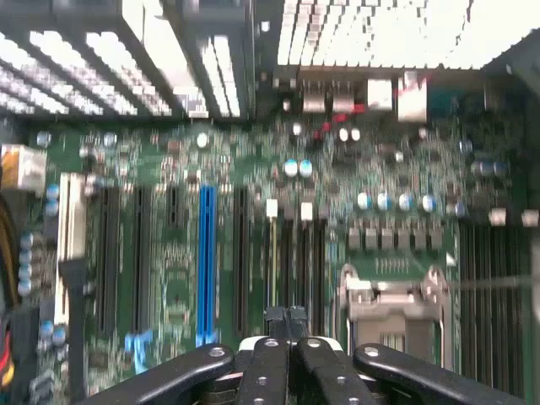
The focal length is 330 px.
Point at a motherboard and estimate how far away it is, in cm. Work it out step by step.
Position in the image: (205, 224)
Endpoints: (21, 264), (458, 251)
Span in the image = sqrt((458 - 21)**2 + (264 - 251)**2) = 437 px
True span ~ 27.2 cm
Depth = focal length * true span / span in the image = 330 * 27.2 / 437 = 20.5 cm
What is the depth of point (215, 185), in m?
0.211
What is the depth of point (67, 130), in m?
0.211
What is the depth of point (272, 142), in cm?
21.4
